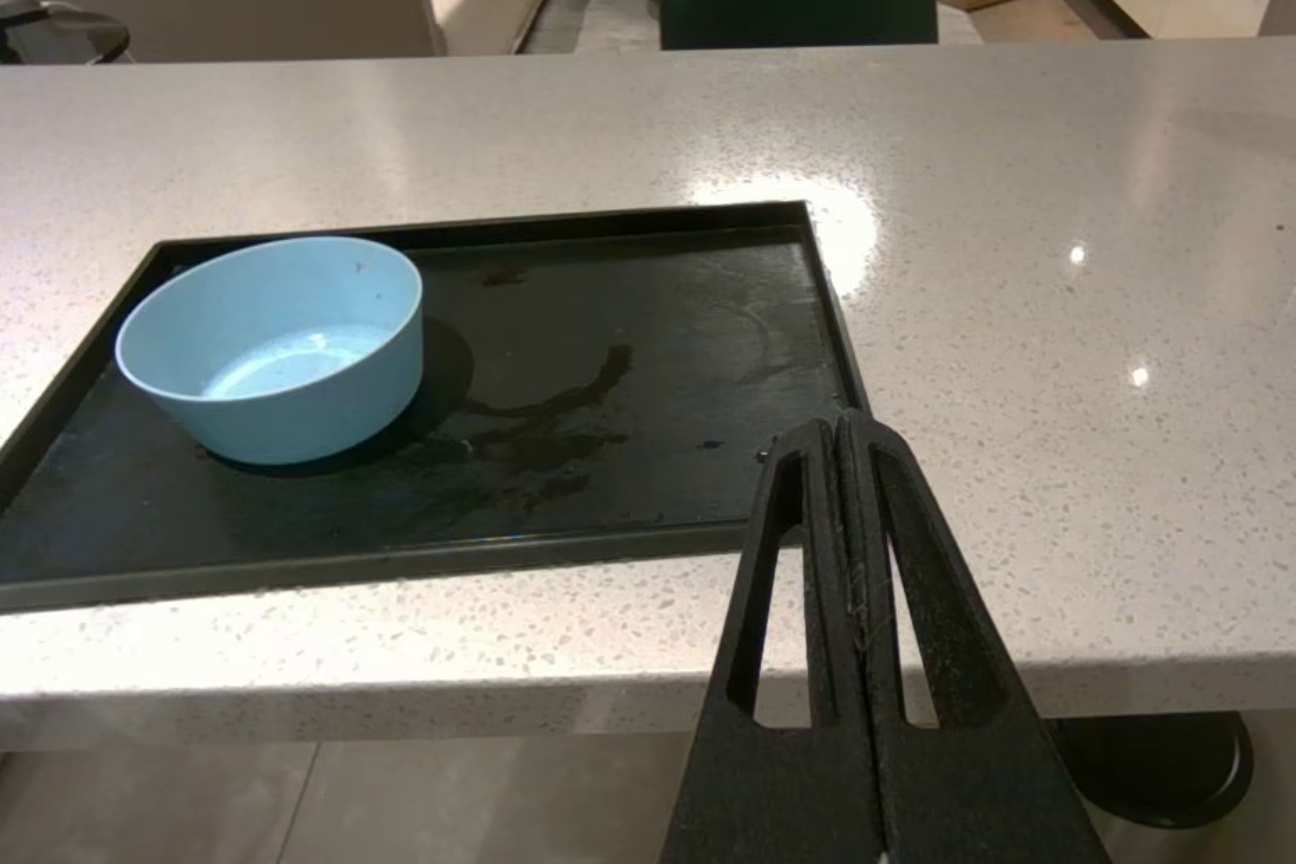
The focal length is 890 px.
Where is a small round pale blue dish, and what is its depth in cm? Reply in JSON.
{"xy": [270, 344], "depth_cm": 42.8}
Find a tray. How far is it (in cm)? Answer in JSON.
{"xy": [634, 337], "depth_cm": 43.5}
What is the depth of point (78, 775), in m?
1.193
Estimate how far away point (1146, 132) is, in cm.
60.1
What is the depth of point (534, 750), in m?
1.222
